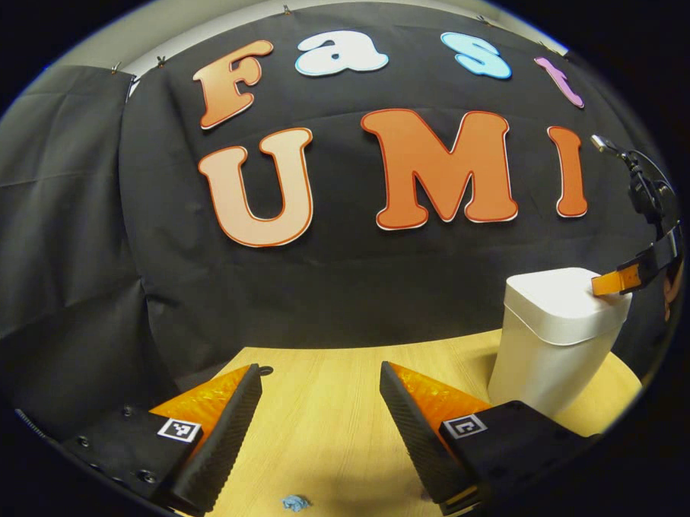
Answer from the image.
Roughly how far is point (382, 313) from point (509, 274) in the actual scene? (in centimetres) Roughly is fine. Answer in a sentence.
Point (382, 313) and point (509, 274) are 37 cm apart.
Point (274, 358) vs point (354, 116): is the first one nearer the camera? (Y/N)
N
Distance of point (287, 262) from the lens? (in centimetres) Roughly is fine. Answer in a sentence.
The z-distance from the camera to point (287, 262) is 61 cm.
